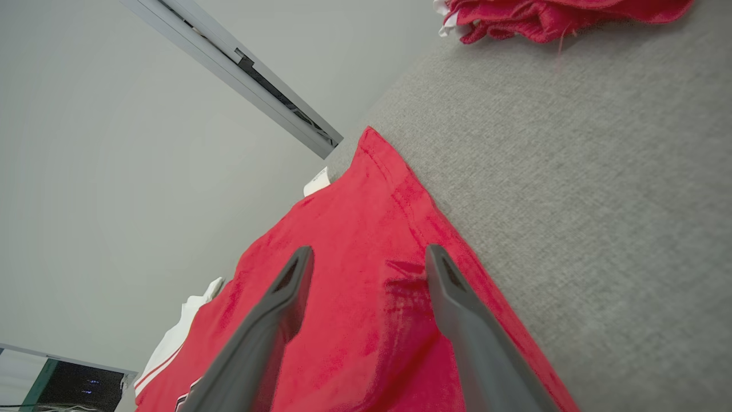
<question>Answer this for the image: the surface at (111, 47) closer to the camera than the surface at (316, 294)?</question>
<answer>no</answer>
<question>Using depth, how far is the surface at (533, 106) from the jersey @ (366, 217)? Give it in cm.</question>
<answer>11.0</answer>
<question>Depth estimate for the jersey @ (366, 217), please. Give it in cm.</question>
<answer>18.7</answer>
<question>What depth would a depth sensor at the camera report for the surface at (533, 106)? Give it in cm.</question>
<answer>14.0</answer>
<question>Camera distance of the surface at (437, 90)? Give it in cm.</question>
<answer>21.8</answer>
